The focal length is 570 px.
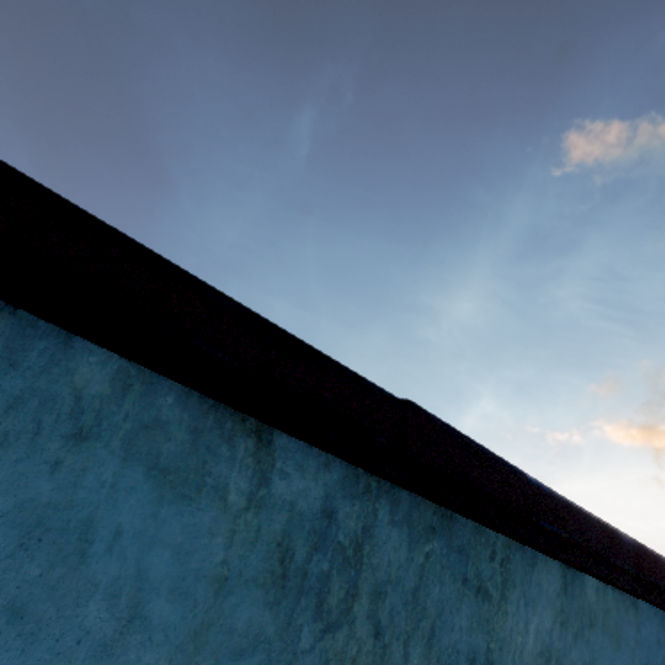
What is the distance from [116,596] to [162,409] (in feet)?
1.52

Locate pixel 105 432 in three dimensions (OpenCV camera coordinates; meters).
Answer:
(-0.55, 0.26, 1.42)

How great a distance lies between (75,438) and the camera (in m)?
1.38

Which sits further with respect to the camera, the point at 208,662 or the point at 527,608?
the point at 527,608

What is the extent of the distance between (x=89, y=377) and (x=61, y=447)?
18 cm

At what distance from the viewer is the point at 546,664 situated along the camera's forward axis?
7.54ft

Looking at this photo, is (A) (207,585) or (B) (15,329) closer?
(B) (15,329)

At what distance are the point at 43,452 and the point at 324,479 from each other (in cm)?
81

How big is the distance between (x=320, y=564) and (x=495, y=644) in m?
0.95

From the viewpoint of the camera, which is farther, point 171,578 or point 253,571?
point 253,571

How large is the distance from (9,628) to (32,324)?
667 mm

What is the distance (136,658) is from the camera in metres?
1.34

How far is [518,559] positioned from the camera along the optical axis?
2.32 meters

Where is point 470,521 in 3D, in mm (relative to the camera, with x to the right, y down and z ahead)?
(555, 767, 2177)

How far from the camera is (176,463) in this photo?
4.96 feet

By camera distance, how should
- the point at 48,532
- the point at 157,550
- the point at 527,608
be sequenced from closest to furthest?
the point at 48,532
the point at 157,550
the point at 527,608

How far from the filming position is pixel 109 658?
131 cm

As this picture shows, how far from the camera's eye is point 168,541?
1452 millimetres

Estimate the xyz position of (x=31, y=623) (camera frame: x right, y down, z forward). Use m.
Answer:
(-0.65, 0.64, 1.24)

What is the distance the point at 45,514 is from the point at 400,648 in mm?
1220

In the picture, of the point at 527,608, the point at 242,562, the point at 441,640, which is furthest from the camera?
the point at 527,608

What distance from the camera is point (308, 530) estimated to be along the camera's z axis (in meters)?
1.71

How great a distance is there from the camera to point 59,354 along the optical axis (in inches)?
55.2
